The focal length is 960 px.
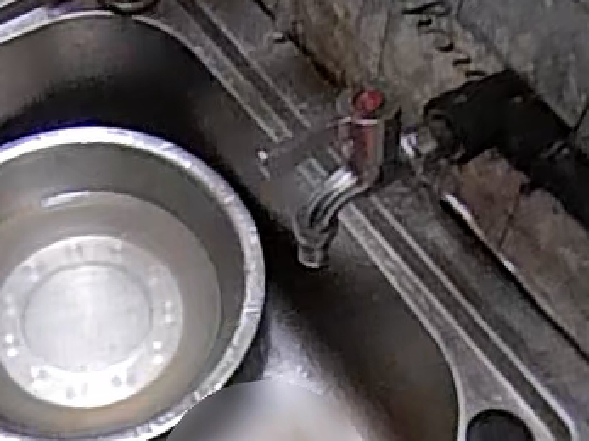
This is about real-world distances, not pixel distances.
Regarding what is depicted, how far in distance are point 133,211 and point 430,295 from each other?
0.951 ft

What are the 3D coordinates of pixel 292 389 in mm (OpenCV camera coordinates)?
(-1, 132, 754)

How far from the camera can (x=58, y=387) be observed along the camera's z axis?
732mm

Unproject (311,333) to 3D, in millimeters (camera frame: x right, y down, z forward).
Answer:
(13, 90, 770)

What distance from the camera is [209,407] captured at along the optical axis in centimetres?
74.2

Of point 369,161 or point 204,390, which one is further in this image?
point 204,390

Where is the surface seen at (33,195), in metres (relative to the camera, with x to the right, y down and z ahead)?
(-0.217, -0.021, 0.787)

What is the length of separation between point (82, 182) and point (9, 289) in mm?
108

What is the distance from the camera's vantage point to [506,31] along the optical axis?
50.8cm

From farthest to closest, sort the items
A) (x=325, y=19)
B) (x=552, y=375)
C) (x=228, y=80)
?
(x=228, y=80)
(x=325, y=19)
(x=552, y=375)

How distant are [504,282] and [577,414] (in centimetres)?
9.0

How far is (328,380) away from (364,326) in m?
0.051

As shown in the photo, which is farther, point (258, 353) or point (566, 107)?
point (258, 353)

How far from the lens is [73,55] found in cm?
76.0

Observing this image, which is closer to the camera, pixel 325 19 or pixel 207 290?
pixel 325 19

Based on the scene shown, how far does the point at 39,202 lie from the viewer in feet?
2.592

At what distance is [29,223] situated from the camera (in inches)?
30.99

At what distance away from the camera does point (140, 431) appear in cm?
65.2

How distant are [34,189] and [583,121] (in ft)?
1.522

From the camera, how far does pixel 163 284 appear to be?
0.779m

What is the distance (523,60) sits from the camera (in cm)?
50.5

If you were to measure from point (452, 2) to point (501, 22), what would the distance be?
36 mm

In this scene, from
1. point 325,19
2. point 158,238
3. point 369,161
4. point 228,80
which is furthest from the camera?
point 158,238
